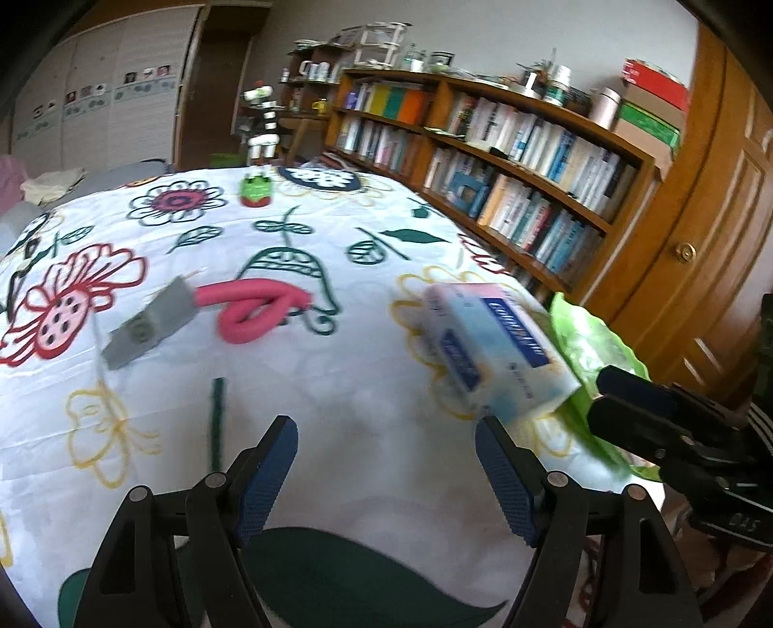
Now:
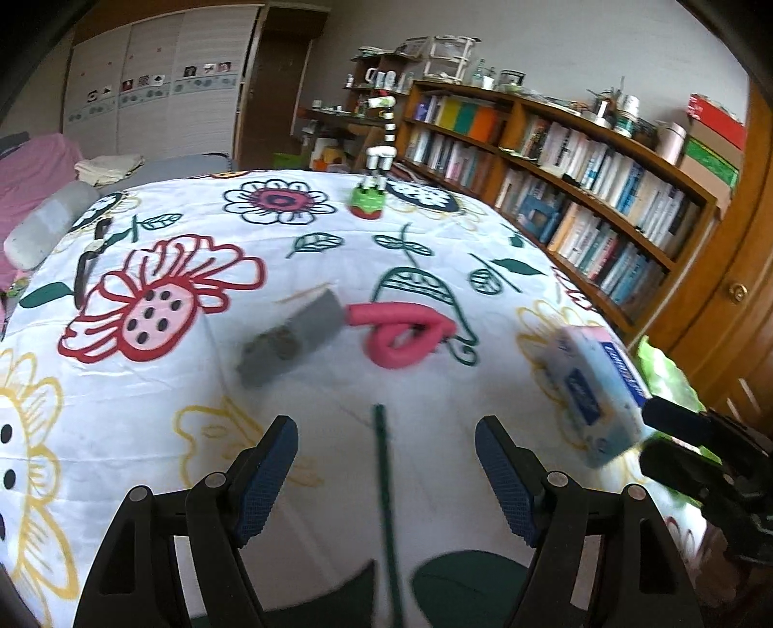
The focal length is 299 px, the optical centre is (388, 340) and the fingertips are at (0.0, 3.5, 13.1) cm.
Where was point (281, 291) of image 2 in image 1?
[157, 284]
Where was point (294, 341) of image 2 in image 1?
[147, 325]
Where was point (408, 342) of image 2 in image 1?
[259, 317]
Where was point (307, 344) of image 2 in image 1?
[159, 327]
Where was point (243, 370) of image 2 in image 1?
[106, 354]
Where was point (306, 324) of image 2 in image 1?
[157, 309]
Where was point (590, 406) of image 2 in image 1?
[468, 370]
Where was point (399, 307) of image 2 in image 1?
[245, 284]
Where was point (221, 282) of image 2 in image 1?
[111, 283]
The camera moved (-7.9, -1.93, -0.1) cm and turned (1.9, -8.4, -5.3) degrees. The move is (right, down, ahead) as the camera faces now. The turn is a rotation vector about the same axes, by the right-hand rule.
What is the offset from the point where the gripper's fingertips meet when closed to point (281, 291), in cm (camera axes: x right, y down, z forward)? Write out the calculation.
Match in image 1: (157, 284)
Lens distortion: too large to triangulate
Estimated depth ≈ 22.9 cm
Right of the camera ≈ -8.7 cm
Down from the camera ≈ -4.0 cm
From the fingertips = (right, down, depth) - fingertips = (-8.7, -4.0, 22.9) - (0.0, 3.5, 13.1) = (-8.7, -7.5, 9.8) cm
Between the fingers? no
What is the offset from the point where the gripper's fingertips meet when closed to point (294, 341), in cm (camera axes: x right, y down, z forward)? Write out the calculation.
Match in image 1: (147, 325)
Lens distortion: too large to triangulate
Estimated depth ≈ 17.7 cm
Right of the camera ≈ -5.8 cm
Down from the camera ≈ 0.1 cm
From the fingertips = (right, down, depth) - fingertips = (-5.8, 0.1, 17.7) - (0.0, 3.5, 13.1) = (-5.8, -3.4, 4.6) cm
Between the fingers? no
